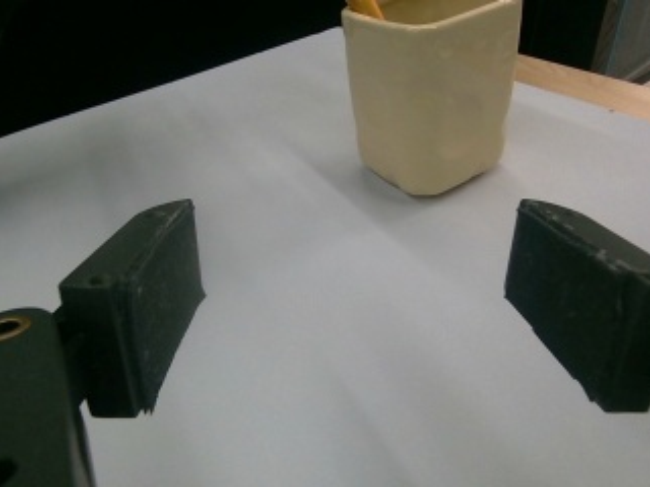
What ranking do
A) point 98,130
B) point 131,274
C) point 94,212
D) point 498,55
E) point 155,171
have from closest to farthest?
point 131,274 → point 498,55 → point 94,212 → point 155,171 → point 98,130

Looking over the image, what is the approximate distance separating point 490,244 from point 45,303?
0.886ft

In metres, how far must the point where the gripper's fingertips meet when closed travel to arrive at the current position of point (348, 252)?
0.15

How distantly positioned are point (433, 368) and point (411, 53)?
0.515 feet

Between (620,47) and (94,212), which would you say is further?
(620,47)

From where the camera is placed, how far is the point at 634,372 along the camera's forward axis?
7.1 cm

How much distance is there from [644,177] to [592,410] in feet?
0.59

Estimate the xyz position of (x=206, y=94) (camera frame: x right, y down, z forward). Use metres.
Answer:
(-0.132, -0.166, 0.491)

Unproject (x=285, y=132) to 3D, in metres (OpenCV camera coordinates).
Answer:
(-0.035, -0.099, 0.397)

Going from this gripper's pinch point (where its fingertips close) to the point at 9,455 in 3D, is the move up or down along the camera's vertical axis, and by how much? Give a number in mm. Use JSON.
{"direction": "down", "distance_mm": 17}

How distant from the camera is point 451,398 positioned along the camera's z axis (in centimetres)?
18.5

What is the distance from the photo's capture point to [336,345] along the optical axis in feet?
0.71

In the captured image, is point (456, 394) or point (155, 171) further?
point (155, 171)

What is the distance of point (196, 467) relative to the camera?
7.10 inches

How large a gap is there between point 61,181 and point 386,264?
307 millimetres

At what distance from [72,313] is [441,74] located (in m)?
0.22

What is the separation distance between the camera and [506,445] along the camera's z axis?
16.7 centimetres

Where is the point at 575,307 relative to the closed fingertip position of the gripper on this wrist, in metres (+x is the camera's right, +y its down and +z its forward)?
(0.036, 0.005, -0.032)

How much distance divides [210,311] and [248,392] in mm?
60

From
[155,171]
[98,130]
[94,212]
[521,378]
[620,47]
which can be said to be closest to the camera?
[521,378]

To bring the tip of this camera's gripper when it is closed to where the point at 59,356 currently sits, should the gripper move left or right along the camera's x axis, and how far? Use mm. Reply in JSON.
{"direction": "left", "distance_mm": 48}

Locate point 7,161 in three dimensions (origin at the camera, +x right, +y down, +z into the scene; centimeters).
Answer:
(-31.2, -8.1, 43.4)

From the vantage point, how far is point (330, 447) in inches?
7.01

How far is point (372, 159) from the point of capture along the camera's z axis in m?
0.31

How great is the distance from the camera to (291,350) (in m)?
0.22

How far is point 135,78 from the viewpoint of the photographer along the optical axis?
1.968 ft

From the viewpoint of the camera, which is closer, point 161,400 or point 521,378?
point 521,378
